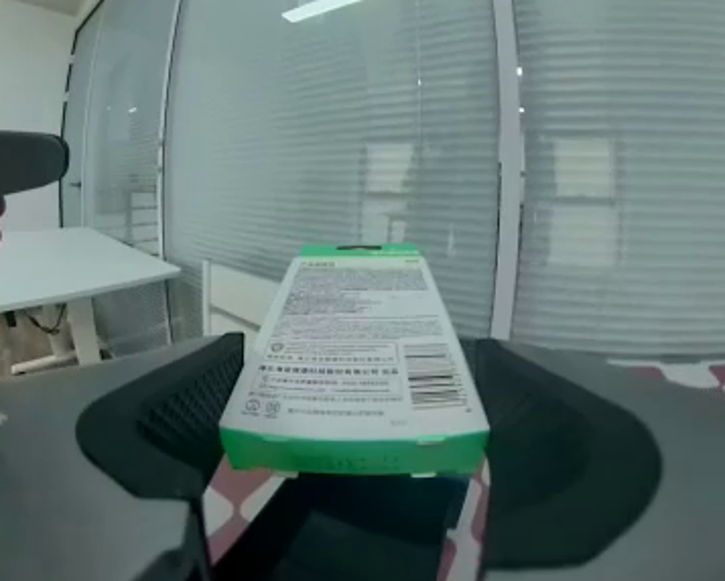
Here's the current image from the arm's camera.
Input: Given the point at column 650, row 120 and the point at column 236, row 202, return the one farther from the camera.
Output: The point at column 236, row 202.
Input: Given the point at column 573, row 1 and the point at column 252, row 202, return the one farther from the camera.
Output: The point at column 252, row 202.
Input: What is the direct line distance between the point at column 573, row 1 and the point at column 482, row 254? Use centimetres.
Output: About 46.8 centimeters.
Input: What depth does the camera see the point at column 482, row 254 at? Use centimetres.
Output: About 50.5 centimeters.
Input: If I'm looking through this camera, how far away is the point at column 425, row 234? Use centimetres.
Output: About 54.0 centimeters.
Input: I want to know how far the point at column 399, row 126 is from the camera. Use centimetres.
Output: About 49.7 centimeters.
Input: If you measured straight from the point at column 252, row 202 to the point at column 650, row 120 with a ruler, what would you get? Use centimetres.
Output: About 81.9 centimeters.
